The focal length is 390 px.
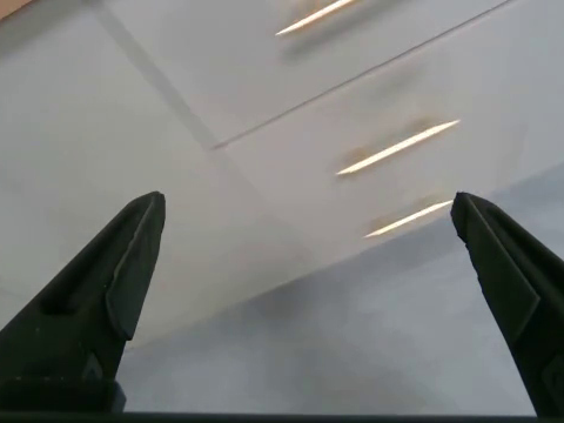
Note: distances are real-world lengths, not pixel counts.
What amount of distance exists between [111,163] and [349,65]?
0.298m

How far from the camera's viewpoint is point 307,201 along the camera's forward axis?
62.2cm

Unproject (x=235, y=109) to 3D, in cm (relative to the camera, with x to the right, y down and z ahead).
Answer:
(-5.3, -11.6, 43.8)

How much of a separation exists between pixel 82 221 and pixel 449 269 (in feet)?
2.349

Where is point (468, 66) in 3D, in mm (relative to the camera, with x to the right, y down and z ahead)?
(249, -194, 509)

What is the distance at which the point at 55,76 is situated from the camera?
1.133 ft

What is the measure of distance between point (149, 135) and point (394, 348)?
642 mm

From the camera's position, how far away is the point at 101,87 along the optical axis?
365 mm

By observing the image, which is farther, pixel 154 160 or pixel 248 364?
pixel 248 364

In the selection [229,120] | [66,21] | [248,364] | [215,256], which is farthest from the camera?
[248,364]

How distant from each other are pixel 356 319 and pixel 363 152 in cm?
43.1

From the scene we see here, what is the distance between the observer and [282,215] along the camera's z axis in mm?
625

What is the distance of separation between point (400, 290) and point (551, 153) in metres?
0.414

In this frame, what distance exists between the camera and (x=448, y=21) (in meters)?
0.443

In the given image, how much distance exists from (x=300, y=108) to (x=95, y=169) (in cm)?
25.1

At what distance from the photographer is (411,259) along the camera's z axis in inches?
34.39

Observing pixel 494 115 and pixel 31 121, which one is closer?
pixel 31 121

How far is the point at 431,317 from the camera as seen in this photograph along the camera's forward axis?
79.4cm

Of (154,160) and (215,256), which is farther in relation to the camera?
(215,256)

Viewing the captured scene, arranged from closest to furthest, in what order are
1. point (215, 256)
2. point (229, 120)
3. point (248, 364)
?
point (229, 120), point (215, 256), point (248, 364)

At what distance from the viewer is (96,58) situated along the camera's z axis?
0.343m

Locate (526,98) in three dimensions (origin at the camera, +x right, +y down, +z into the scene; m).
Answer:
(0.388, -0.180, 0.601)

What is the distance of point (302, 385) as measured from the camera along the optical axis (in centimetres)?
82.8
